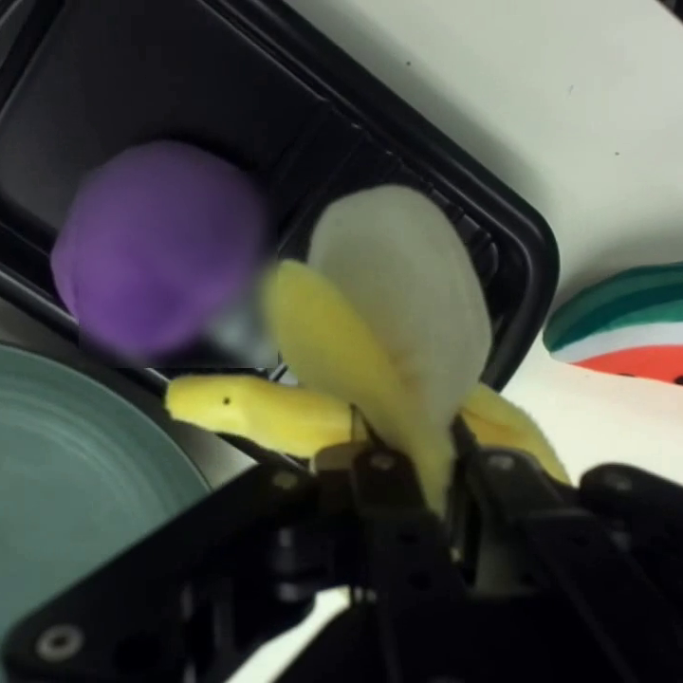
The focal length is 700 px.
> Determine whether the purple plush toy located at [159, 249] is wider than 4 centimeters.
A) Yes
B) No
A
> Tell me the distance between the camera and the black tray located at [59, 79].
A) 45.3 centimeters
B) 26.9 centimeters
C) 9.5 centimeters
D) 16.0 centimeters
B
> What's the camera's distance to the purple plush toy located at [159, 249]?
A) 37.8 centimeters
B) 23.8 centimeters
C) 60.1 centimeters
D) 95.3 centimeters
B
